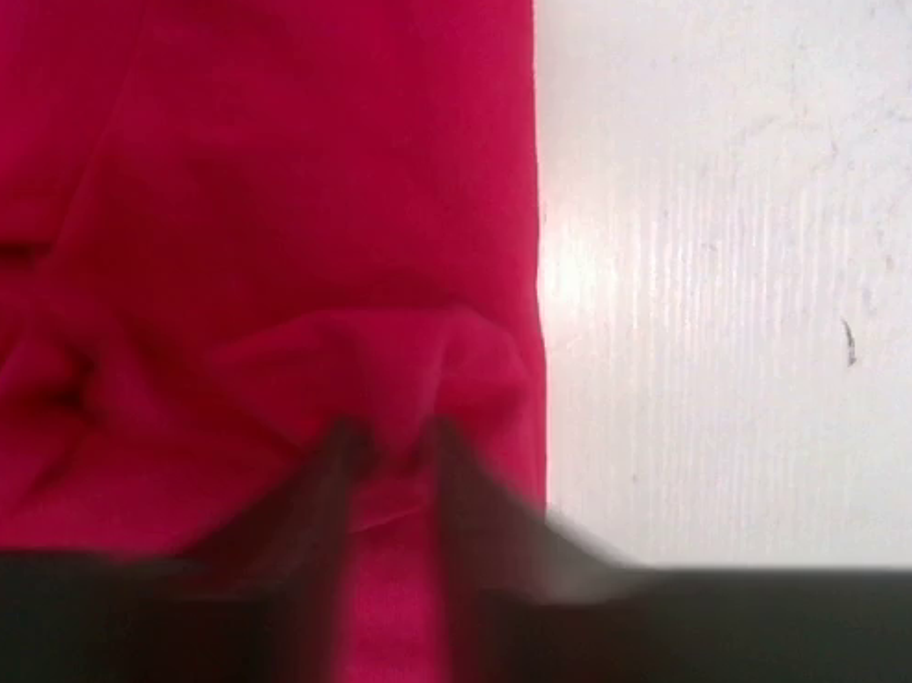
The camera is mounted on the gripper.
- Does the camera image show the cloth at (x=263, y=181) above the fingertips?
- yes
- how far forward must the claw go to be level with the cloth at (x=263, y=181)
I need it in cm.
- 5.1 centimetres
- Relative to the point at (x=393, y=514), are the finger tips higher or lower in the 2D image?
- higher
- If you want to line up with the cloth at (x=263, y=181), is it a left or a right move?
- left
